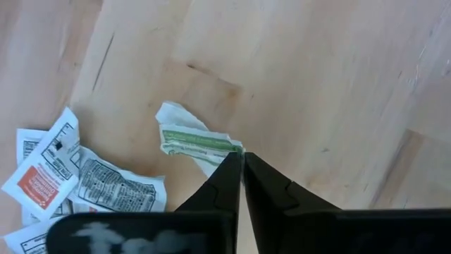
Suppose the left side of the image were blacked out. Would the white strip packet at 25,240 be hidden?
Options: yes | no
yes
If a wiper moved rightward across the whole photo, which would it pass later, the white strip packet at 25,240 or the small white packet at 187,137?
Options: the white strip packet | the small white packet
the small white packet
